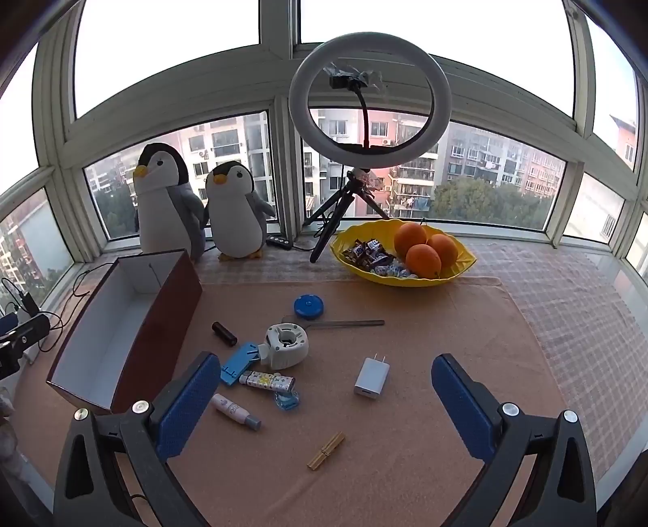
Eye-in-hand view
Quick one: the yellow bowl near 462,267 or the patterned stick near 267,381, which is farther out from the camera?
the yellow bowl
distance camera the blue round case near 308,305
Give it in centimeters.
roughly 41.7 cm
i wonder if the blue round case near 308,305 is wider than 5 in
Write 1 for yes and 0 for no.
0
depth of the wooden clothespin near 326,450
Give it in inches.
roughly 9.5 in
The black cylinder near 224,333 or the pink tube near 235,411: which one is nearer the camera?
the pink tube
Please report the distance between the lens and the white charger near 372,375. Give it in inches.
roughly 12.1 in
